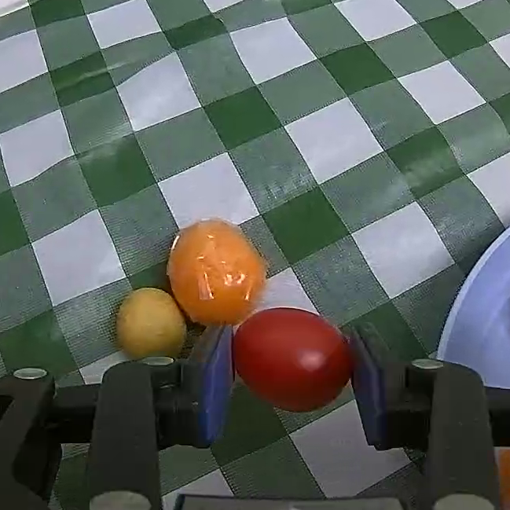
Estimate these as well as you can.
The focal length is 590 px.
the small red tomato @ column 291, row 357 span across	3.0 centimeters
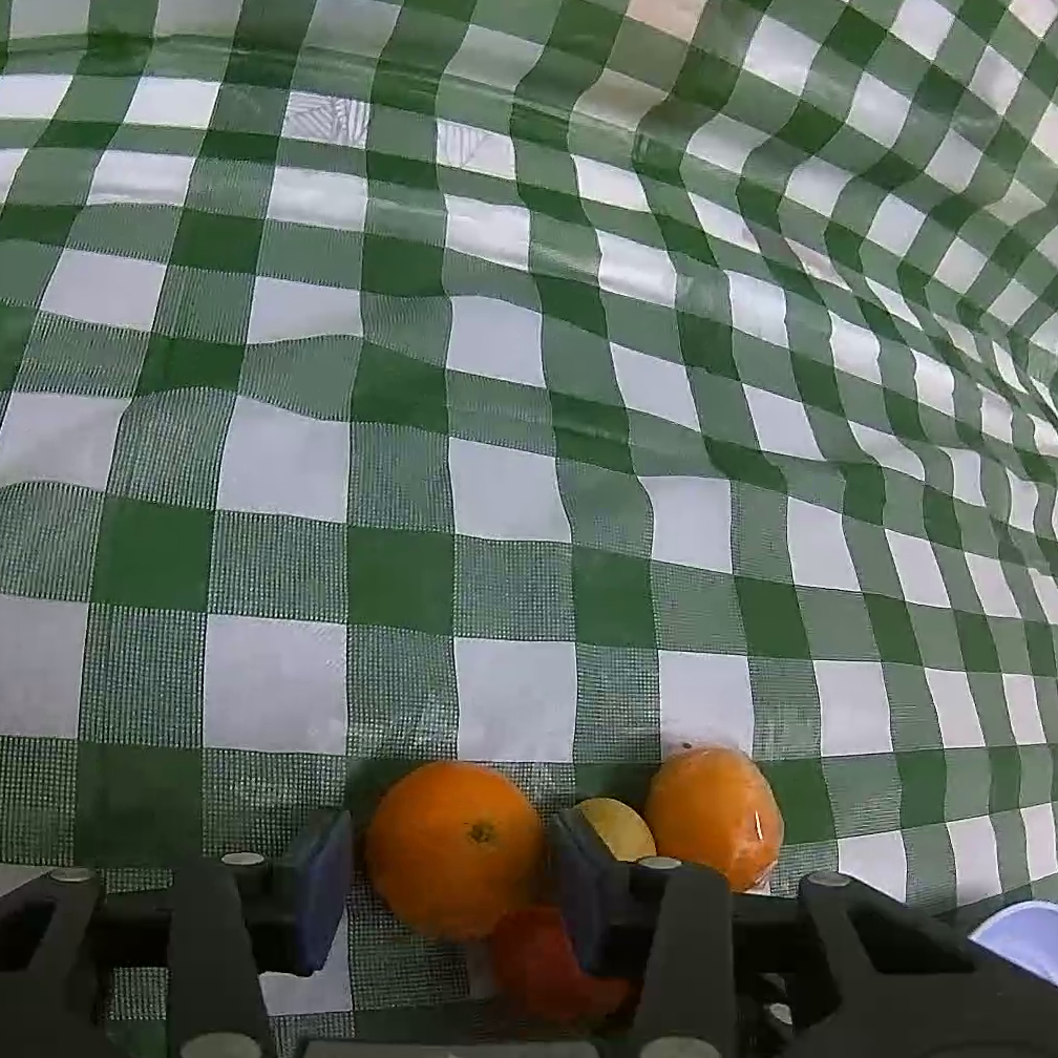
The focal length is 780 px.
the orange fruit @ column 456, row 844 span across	3.6 centimeters
